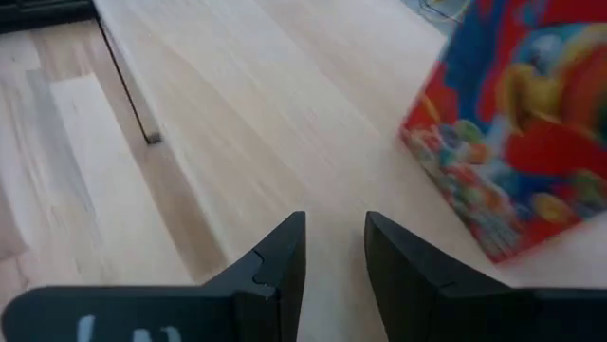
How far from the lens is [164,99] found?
13.9cm

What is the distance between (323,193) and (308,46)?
3.92 inches

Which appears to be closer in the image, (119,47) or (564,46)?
(564,46)

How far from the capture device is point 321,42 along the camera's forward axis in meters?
0.184

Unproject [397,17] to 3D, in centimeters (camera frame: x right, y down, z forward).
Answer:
(6.4, -11.0, 21.6)

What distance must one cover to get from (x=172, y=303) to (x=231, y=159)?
95 mm

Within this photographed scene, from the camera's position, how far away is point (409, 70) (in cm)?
18.0

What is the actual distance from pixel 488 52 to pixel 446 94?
0.022 m

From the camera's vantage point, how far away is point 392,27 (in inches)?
8.18

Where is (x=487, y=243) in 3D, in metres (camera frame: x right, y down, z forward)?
(0.075, 0.029, 0.127)

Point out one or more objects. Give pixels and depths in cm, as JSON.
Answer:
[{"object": "red box", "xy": [502, 123], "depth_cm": 10.7}]

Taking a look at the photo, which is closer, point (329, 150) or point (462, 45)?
point (462, 45)

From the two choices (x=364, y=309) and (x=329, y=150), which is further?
(x=329, y=150)

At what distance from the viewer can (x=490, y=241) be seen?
0.126 m

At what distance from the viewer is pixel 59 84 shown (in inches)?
12.81

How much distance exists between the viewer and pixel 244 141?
13.2cm

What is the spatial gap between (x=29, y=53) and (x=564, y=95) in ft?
1.566

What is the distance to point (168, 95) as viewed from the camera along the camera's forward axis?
14.1cm
